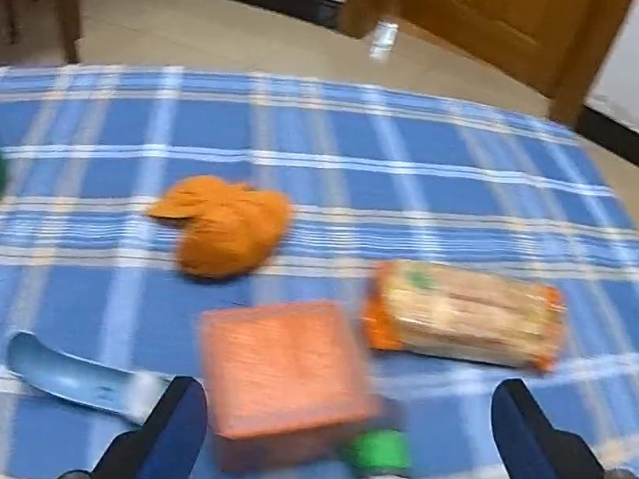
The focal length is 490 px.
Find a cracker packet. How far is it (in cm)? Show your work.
Position in the image: (465, 316)
Opposite edges: (459, 360), (471, 269)
Size in the image = sqrt((471 - 459)**2 + (360 - 269)**2) = 92 px
Real size ~ 4.3 cm
Depth = focal length * real size / size in the image = 490 * 4.3 / 92 = 22.9 cm
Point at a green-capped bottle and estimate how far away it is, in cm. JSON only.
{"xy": [381, 459], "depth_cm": 15.9}
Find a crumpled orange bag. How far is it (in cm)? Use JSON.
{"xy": [226, 228], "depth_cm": 20.9}
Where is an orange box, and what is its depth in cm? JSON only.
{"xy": [286, 375], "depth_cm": 14.6}
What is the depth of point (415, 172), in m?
0.308
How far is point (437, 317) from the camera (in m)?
0.205
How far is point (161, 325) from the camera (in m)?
0.196
